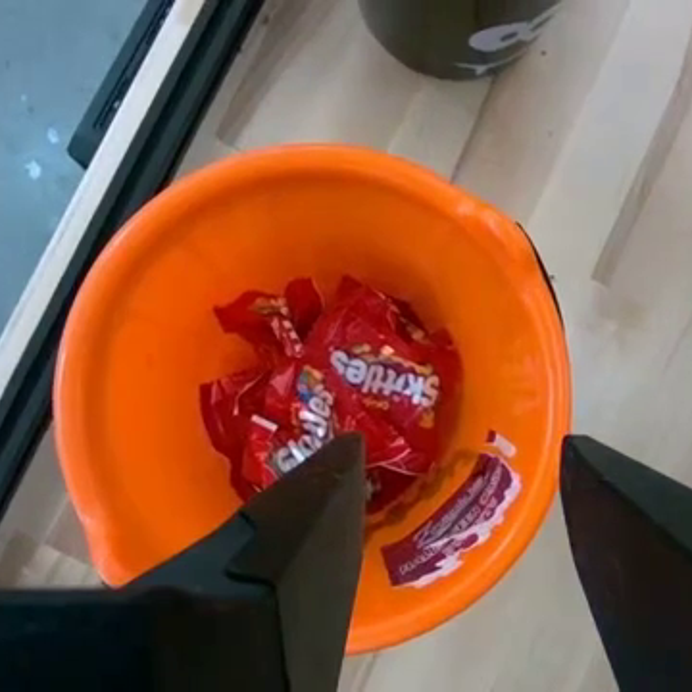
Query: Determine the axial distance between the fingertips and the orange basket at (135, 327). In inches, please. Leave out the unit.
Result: 4.4
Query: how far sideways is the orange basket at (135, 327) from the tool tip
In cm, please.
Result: left: 10.7
